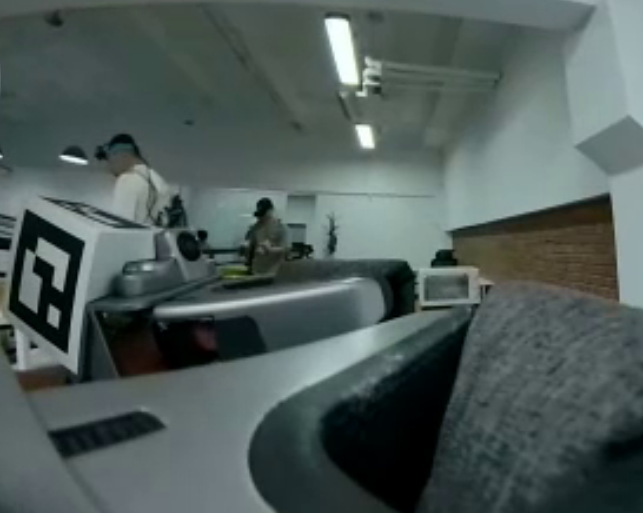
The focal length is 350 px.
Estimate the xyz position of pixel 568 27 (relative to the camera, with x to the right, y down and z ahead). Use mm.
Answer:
(997, -947, 1029)

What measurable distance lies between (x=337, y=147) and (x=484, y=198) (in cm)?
349.1

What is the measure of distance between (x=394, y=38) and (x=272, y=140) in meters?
3.79

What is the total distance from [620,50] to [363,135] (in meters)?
5.10

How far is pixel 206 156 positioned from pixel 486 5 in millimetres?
6368

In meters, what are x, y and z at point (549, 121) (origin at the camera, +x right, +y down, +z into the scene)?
(1.433, -0.822, 1.842)

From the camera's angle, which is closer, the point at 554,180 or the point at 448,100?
the point at 554,180

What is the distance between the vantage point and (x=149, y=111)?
635.4 centimetres

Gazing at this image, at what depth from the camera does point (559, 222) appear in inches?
83.31

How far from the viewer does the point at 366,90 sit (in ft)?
11.80

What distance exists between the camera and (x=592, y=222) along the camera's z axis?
167.2cm

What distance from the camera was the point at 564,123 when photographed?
164.6 cm

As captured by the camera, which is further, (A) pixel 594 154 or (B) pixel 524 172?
(B) pixel 524 172

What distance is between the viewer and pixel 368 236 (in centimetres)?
664.7

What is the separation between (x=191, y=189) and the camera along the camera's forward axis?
22.837ft

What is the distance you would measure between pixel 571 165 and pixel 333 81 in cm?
378.5

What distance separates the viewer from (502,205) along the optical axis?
116.79 inches

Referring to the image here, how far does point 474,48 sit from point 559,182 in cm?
191.7

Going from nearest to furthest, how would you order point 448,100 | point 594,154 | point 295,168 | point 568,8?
point 568,8, point 594,154, point 448,100, point 295,168

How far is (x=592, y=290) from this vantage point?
175.1 centimetres

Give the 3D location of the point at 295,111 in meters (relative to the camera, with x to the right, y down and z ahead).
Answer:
(-0.548, -2.395, 5.991)

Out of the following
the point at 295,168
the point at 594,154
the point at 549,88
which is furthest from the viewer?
the point at 295,168

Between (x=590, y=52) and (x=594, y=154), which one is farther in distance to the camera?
(x=594, y=154)
